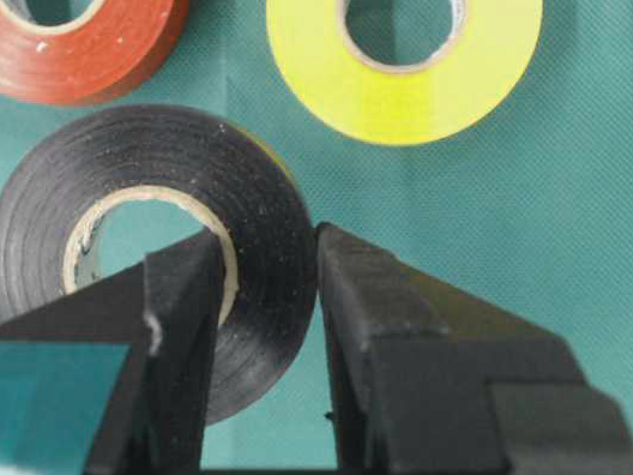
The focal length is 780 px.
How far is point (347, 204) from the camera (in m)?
0.23
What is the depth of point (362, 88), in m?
0.21
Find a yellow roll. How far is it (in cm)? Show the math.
Pixel: (379, 103)
Opposite edges: (269, 32), (538, 32)
Apparent size = 538 - 269 = 269 px
Physical size ≈ 7.3 cm
Depth = focal length · physical size / apparent size = 780 · 7.3 / 269 = 21.2 cm
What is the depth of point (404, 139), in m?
0.21
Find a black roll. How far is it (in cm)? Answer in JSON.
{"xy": [187, 151], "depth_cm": 15.2}
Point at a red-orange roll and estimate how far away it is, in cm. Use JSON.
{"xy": [89, 59], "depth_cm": 22.1}
